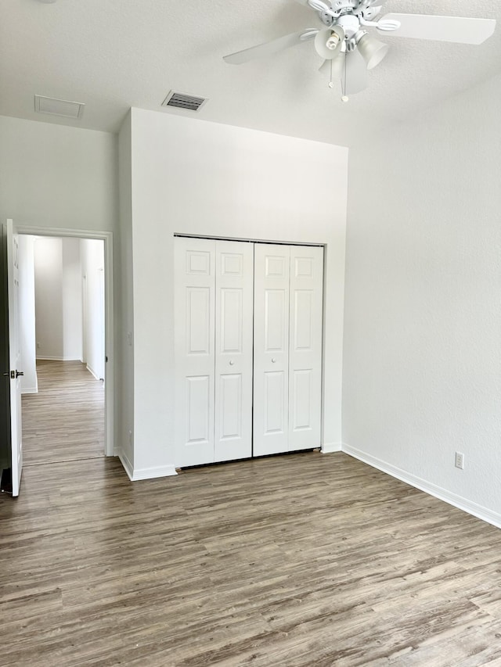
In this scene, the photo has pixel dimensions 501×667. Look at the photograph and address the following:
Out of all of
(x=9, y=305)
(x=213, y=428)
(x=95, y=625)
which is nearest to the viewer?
(x=95, y=625)

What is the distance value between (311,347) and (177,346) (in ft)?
4.52

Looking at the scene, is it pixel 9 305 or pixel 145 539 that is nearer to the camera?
pixel 145 539

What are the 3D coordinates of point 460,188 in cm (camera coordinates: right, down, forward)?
(152, -105, 334)

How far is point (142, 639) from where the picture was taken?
79.1 inches

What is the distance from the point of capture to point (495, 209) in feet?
10.1

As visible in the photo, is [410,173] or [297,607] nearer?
[297,607]

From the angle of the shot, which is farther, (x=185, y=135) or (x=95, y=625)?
(x=185, y=135)

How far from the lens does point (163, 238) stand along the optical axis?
12.6 feet

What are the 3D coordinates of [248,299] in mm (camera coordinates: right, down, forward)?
(-18, -312, 4277)

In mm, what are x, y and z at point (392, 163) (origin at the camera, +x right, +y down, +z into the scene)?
(1227, -1467, 3988)

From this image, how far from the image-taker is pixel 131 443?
392 cm

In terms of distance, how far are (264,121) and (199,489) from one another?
309cm

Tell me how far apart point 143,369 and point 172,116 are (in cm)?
210

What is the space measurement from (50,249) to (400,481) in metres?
10.2

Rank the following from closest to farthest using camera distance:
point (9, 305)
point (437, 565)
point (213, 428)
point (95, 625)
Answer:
point (95, 625) < point (437, 565) < point (9, 305) < point (213, 428)

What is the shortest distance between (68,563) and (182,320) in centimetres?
204

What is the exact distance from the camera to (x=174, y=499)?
3.47 meters

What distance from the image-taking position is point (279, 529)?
3.01 meters

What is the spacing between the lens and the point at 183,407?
160 inches

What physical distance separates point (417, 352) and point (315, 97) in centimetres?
211

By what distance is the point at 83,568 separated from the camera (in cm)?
255

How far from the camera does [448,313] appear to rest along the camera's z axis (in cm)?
343
